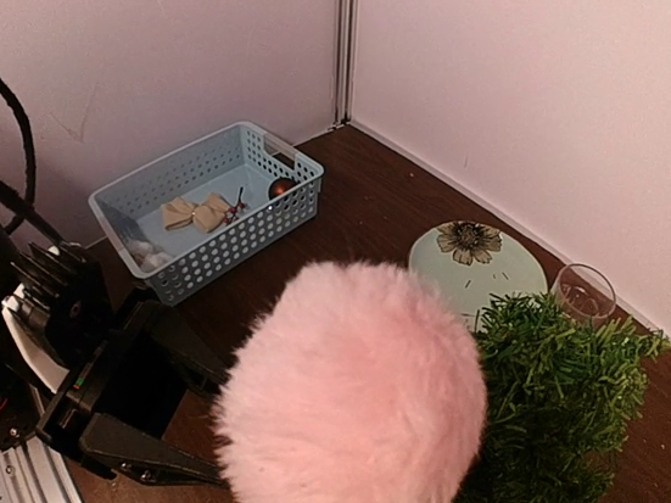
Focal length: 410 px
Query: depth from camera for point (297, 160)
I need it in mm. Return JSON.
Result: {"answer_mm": 598}
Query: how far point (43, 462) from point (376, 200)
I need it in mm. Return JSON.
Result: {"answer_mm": 603}
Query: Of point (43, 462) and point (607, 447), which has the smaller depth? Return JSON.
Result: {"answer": "point (607, 447)"}
